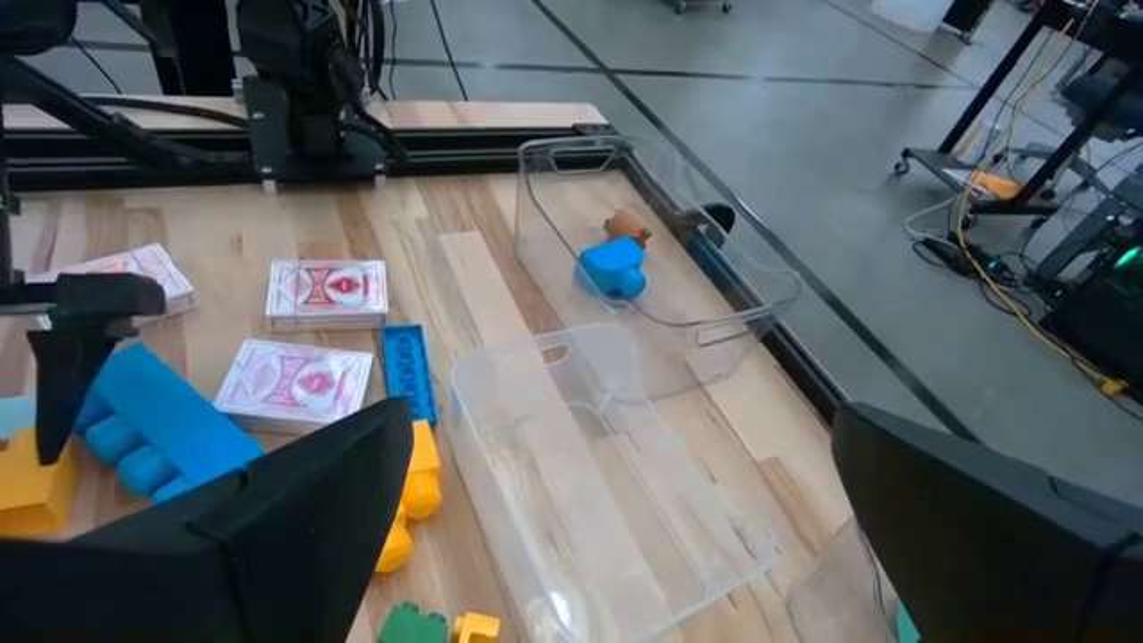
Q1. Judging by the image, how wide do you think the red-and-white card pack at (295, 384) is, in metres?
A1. Something like 0.092 m.

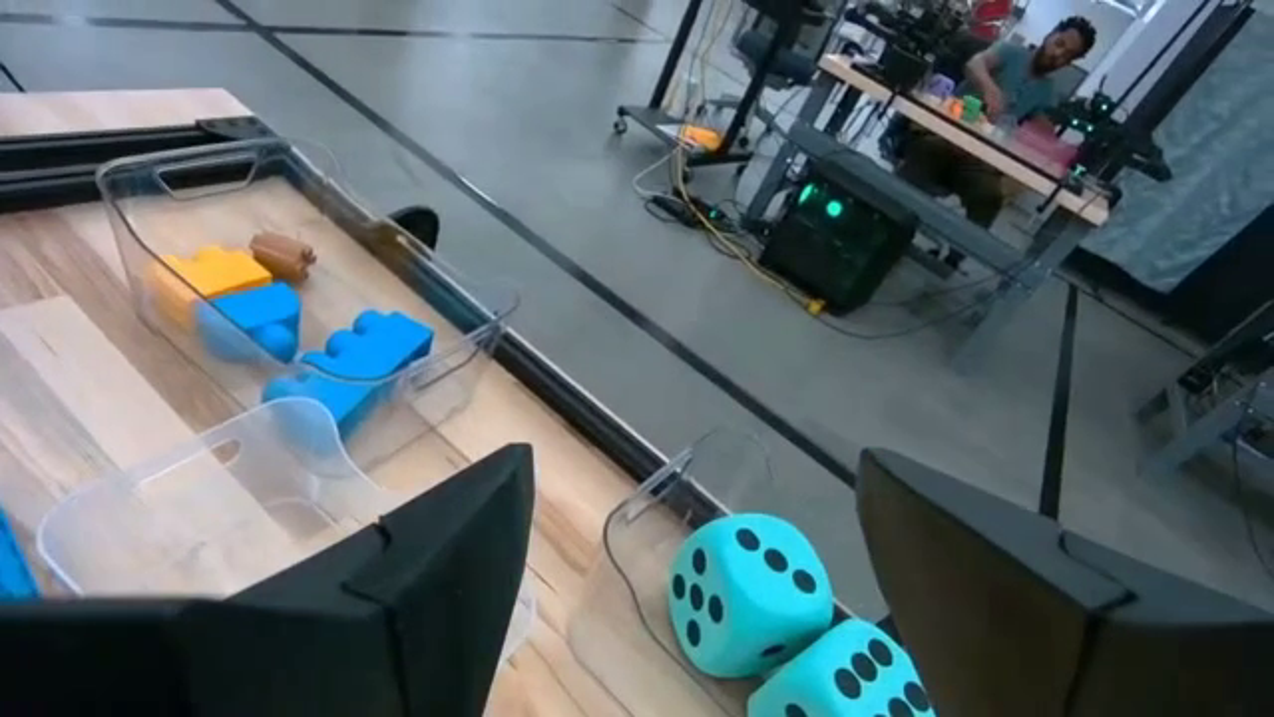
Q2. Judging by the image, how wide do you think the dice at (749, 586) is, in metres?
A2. Something like 0.106 m.

